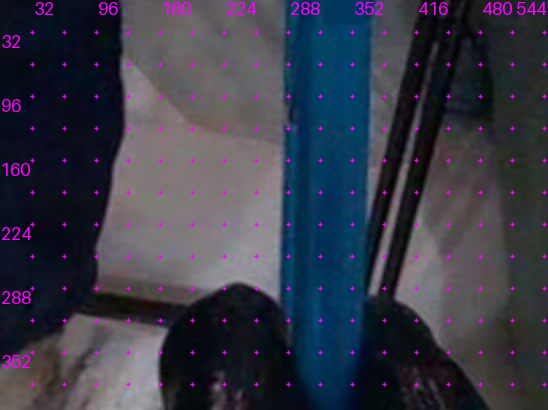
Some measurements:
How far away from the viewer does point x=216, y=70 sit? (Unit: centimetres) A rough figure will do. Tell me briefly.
That's 109 cm.
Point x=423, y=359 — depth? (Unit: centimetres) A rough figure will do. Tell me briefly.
7 cm from the camera.
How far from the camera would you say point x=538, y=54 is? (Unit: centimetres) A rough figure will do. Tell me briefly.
I'd say 71 cm.
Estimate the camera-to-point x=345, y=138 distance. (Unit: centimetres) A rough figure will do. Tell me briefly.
That's 7 cm.
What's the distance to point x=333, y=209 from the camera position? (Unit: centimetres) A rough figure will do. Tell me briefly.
It's roughly 7 cm from the lens.
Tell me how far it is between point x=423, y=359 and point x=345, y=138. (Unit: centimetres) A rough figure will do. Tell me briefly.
Straight line: 2 cm.
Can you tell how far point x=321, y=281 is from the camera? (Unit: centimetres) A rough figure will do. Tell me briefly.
It's roughly 7 cm from the lens.
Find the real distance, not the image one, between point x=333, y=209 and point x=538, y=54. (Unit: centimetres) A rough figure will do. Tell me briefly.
Just about 68 cm.
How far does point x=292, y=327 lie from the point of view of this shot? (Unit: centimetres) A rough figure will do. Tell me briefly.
I'd estimate 8 cm.
